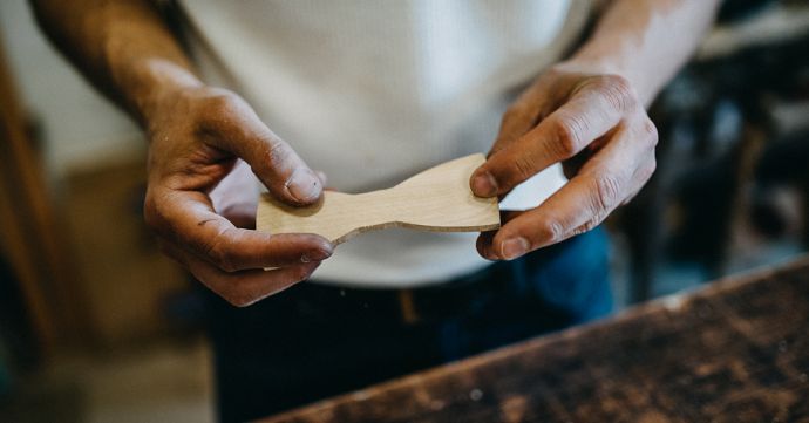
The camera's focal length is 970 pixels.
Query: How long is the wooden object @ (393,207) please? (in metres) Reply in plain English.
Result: Roughly 0.125 m at its longest.
